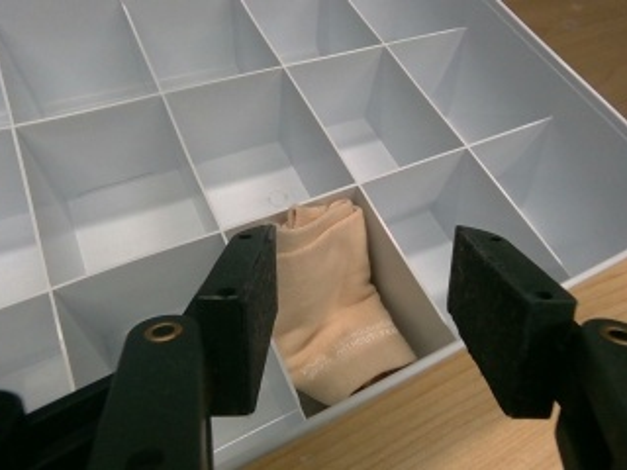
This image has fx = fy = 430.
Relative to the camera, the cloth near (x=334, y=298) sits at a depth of 17.8 cm.
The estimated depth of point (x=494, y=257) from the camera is 8.4 cm.
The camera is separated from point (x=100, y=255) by 21.1 cm.
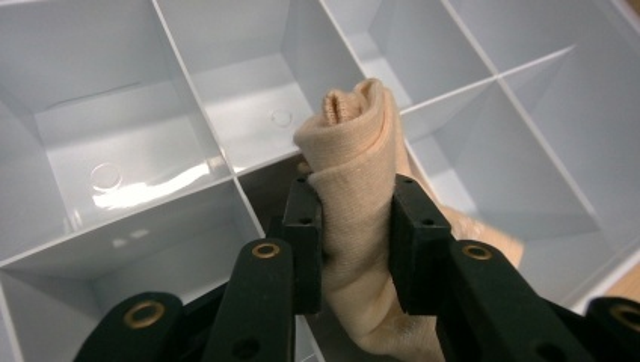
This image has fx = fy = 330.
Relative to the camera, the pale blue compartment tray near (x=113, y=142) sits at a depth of 14.7 cm.
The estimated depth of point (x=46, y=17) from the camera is 10.9 cm.
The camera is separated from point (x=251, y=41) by 16.6 cm.
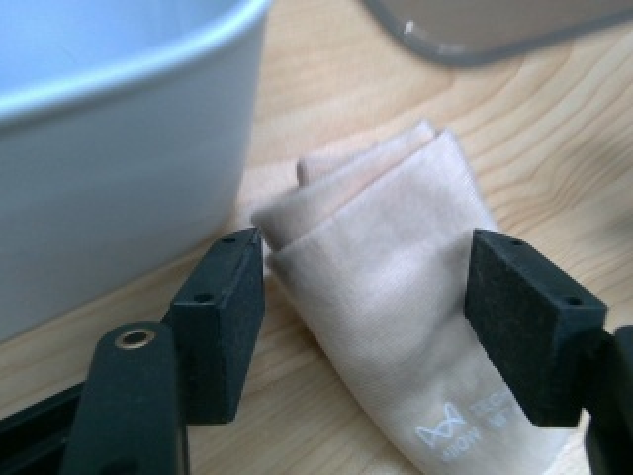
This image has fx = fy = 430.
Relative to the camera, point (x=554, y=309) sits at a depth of 6.4 cm.
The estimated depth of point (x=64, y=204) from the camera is 7.3 cm.
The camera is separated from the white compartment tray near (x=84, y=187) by 7.2 cm.
